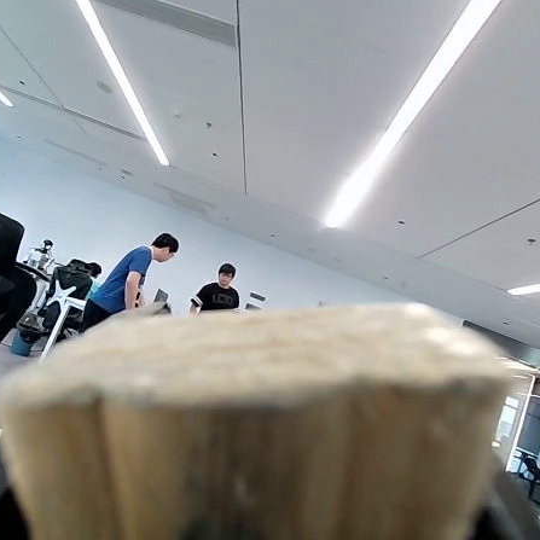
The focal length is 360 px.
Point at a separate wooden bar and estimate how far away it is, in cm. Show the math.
Pixel: (315, 424)
Endpoints: (0, 422), (495, 422)
Apparent size = 495 − 0 = 495 px
Real size ≈ 7.1 cm
Depth = focal length × real size ÷ apparent size = 360 × 7.1 ÷ 495 = 5.2 cm
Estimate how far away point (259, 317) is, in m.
0.08
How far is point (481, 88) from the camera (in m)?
1.79
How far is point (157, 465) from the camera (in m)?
0.05
